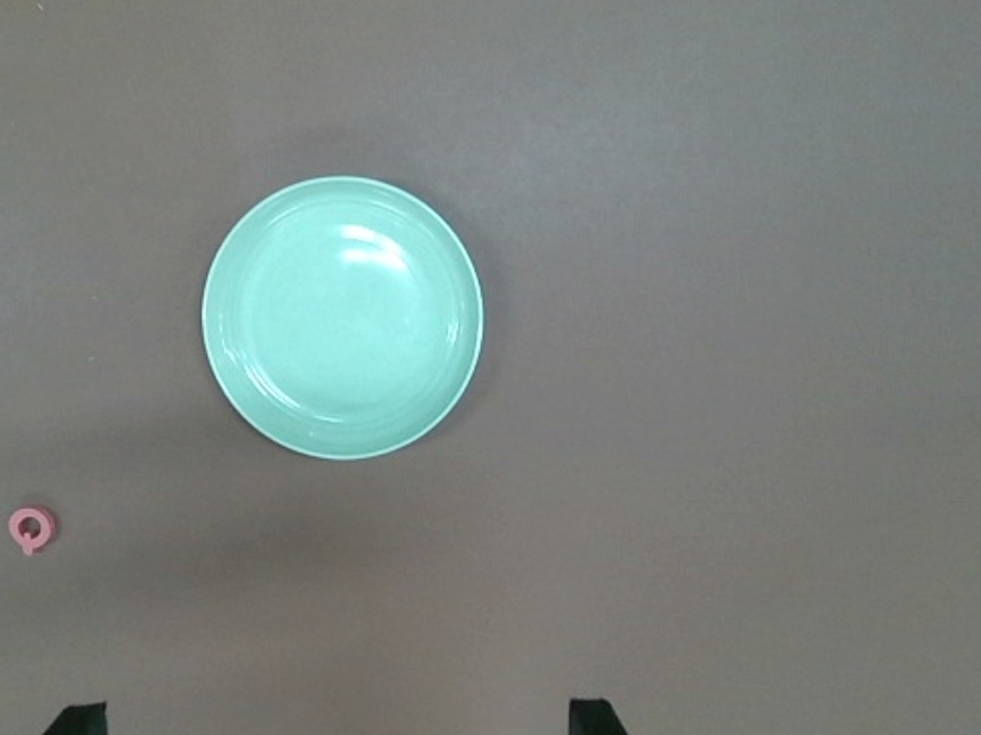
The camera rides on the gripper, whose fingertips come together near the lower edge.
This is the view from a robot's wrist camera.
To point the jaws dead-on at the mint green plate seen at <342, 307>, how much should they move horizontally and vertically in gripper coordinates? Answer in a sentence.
In the gripper's frame, pointing the fingers straight at the mint green plate seen at <342, 307> calls for a shift of 0.02 metres to the left and 0.10 metres up.
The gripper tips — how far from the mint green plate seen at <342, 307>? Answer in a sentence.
The gap between the jaw tips and the mint green plate seen at <342, 307> is about 0.43 metres.
